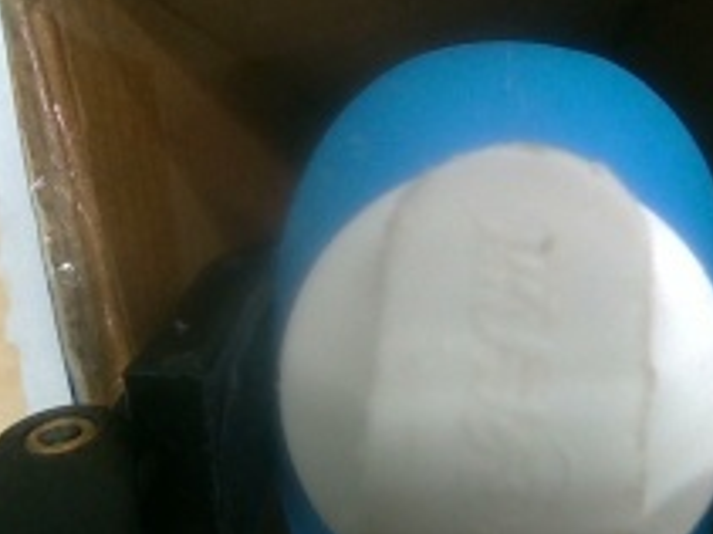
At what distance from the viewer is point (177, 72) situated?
0.401 feet

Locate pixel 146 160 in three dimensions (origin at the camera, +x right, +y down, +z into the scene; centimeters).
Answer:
(-3.0, -1.5, 10.9)

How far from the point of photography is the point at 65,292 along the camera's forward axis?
0.084 meters

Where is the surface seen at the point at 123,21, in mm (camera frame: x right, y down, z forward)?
(-32, -34, 105)

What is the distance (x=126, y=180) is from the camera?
0.103 metres

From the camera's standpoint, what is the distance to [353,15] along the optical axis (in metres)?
0.120

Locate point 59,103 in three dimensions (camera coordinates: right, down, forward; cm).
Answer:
(-3.5, -1.9, 8.9)

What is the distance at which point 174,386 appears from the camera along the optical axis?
0.074m

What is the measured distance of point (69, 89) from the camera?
91 millimetres

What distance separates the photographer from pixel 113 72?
0.333 feet

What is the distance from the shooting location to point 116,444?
0.074 metres

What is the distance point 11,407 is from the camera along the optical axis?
0.964ft
